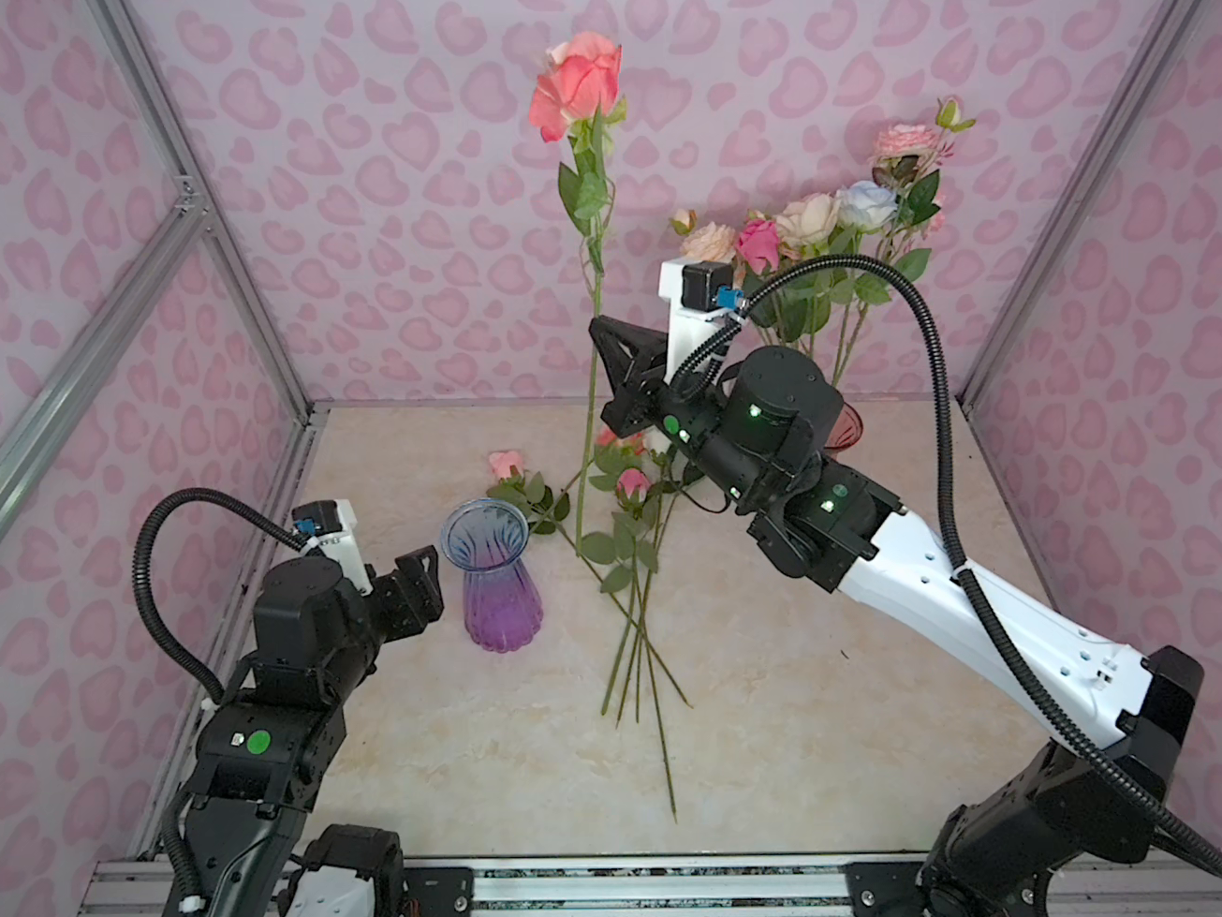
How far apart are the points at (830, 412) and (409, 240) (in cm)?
77.4
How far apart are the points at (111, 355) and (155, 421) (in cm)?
15.4
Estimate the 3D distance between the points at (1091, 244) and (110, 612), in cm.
134.6
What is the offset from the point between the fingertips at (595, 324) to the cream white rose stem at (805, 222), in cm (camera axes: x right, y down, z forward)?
23.9, -15.3, 18.8
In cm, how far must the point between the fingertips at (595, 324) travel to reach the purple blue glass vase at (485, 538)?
34.6
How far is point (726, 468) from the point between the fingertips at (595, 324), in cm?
18.2
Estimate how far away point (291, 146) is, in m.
0.921
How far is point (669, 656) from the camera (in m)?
0.932
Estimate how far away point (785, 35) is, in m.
0.839
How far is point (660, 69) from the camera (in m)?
0.856
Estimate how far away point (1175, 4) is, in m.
0.780
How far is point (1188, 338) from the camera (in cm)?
82.0
